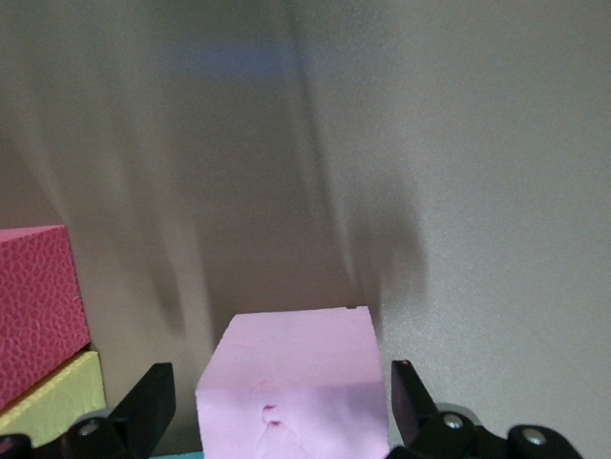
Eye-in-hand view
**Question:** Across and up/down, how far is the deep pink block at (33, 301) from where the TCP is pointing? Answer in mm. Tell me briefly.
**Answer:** Approximately 104mm left and 31mm up.

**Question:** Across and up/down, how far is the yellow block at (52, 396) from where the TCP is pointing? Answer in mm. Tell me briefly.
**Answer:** Approximately 97mm left and 9mm down.

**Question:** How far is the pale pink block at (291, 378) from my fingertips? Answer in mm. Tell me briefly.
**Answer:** Around 44mm, I'd say.

